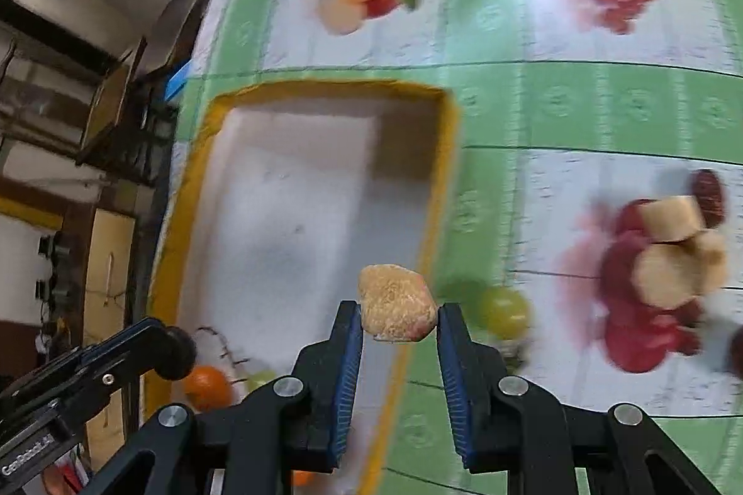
In a mirrored, selfie-style preview of this shot, which way from the pale fruit chunk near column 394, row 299 is the dark red round fruit near column 706, row 185: left or right? -> left
If motion from the pale fruit chunk's position to the dark red round fruit near column 706, row 185's position continued one more equal step, would it end up to the left or right of the dark red round fruit near column 706, row 185? -> right
